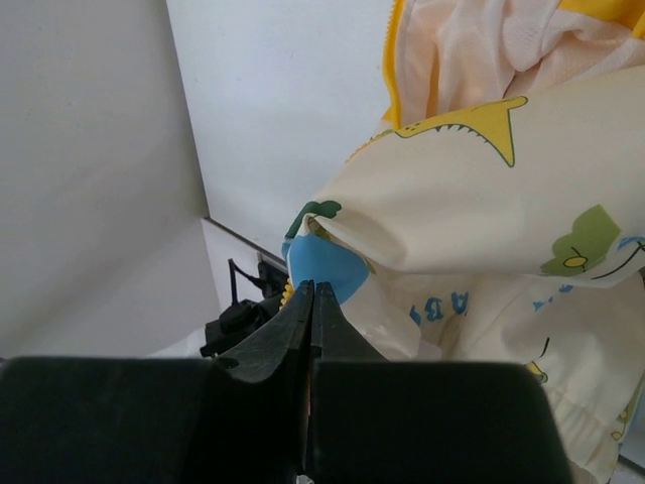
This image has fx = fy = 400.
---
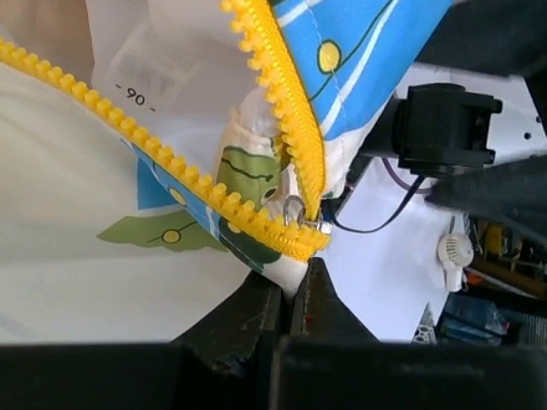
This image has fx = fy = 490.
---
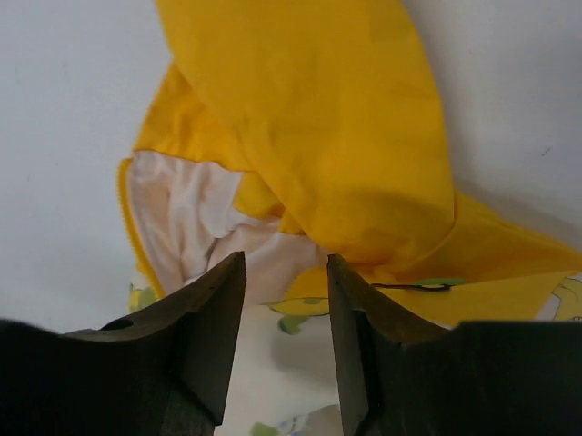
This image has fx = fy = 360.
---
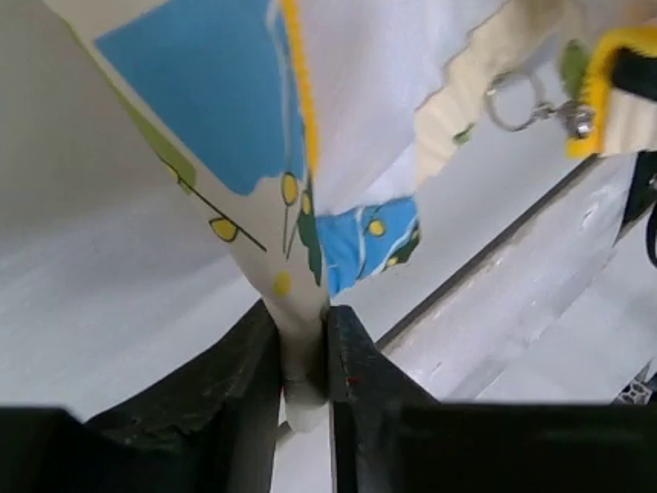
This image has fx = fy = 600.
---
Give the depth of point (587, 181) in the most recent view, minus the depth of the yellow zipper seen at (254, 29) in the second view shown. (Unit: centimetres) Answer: 23.5
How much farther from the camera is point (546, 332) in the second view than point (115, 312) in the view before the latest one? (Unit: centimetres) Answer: 371.3
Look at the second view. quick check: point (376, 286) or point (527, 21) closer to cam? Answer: point (527, 21)
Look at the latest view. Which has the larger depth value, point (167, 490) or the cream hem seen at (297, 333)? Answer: cream hem seen at (297, 333)
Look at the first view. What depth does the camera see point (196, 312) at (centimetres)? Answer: 79.9
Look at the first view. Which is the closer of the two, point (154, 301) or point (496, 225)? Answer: point (496, 225)
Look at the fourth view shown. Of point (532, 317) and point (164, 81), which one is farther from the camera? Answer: point (532, 317)
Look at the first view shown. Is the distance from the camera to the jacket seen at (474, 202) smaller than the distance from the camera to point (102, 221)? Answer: yep
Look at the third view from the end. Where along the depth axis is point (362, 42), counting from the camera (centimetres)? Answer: 10.3
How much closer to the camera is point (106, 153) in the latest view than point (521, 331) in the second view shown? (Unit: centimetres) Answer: 336.2
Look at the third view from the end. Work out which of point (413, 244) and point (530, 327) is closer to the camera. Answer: point (413, 244)
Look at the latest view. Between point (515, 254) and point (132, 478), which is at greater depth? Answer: point (515, 254)
